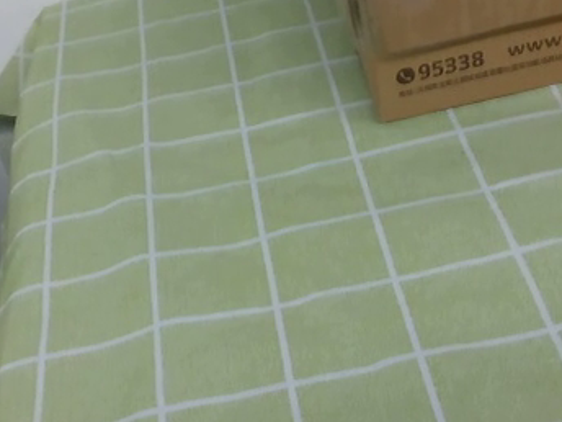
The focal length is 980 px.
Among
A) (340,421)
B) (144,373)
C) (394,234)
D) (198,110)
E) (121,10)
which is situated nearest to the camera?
(340,421)

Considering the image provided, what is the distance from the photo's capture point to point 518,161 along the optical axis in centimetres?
44.1

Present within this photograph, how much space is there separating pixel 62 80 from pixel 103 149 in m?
0.081

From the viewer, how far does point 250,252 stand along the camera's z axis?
42.6cm

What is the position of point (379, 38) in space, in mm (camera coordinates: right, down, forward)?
(44, -77, 439)

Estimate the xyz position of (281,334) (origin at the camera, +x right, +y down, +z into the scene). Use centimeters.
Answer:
(0.0, 4.9, 38.8)

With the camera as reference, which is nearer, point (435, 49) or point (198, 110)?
point (435, 49)

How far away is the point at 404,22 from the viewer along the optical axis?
1.424 feet

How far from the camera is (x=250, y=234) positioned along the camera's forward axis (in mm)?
436

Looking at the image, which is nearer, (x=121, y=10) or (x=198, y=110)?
(x=198, y=110)

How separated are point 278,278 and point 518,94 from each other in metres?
0.157

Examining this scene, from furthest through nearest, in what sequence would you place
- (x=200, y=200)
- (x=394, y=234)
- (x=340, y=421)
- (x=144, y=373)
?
(x=200, y=200) > (x=394, y=234) > (x=144, y=373) > (x=340, y=421)

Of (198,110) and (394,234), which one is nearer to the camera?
(394,234)

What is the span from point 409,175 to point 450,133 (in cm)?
3.4

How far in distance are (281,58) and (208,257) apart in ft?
0.510

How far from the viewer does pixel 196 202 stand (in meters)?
0.458

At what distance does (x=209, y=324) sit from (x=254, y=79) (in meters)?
0.176

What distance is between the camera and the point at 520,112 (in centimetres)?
46.7

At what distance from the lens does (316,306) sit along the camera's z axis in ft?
1.300

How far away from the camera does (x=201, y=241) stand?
43.7 centimetres

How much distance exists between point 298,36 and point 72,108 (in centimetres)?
13.2

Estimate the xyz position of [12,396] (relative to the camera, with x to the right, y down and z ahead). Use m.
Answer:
(-0.106, 0.073, 0.388)

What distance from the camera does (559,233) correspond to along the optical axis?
404 millimetres
